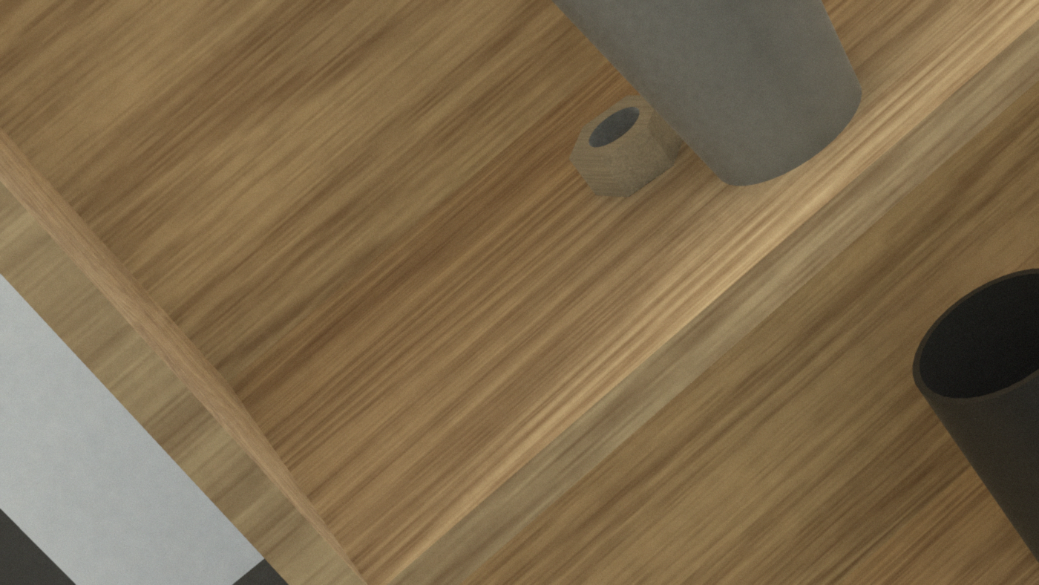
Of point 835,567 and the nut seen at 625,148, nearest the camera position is the nut seen at 625,148.
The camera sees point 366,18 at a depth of 75.5cm.
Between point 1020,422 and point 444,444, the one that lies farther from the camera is point 1020,422.
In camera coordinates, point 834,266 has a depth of 85.0cm.
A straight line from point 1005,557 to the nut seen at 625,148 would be 27.4cm long.
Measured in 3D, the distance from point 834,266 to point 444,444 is 26.5cm.
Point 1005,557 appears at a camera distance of 84.4cm.
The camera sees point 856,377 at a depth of 86.8cm.
